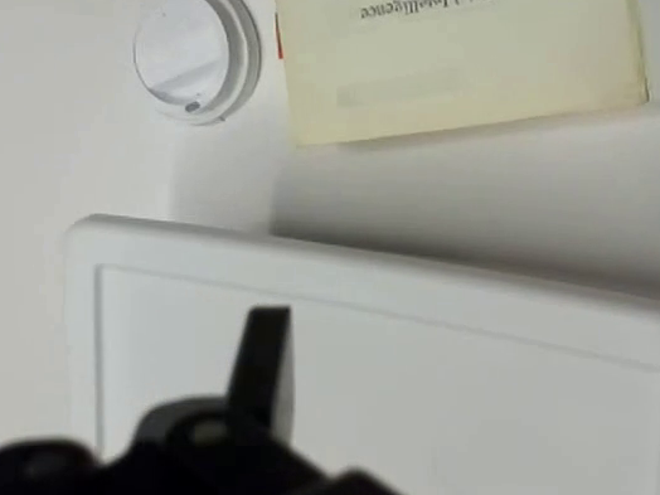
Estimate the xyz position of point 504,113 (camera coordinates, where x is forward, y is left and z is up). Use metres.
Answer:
(0.441, -0.084, 0.064)

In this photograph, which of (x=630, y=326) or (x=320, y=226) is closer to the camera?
(x=630, y=326)

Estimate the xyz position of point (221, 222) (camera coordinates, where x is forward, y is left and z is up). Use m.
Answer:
(0.571, 0.067, 0.016)

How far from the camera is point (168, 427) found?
11.8 cm

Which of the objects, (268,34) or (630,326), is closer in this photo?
(630,326)

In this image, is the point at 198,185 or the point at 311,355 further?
the point at 198,185

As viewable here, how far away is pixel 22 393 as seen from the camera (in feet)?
2.20

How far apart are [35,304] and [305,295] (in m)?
0.30

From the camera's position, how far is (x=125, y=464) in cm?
11.9

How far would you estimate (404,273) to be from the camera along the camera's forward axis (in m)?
0.40

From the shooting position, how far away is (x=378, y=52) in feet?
1.52

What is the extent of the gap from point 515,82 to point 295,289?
0.470 ft

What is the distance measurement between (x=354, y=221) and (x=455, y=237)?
61mm

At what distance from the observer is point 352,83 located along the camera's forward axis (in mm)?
474

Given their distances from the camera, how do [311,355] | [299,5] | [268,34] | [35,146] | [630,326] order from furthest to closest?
1. [35,146]
2. [268,34]
3. [299,5]
4. [311,355]
5. [630,326]

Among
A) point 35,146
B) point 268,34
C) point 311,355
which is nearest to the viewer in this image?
point 311,355

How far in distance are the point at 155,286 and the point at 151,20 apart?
0.582 feet

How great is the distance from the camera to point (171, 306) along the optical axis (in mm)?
456

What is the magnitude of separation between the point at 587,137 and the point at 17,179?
0.39 metres

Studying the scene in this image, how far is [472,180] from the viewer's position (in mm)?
494

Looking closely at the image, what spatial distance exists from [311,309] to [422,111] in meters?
0.12

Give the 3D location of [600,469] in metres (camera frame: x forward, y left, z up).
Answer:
(0.369, -0.109, -0.089)

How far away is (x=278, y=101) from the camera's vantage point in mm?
538
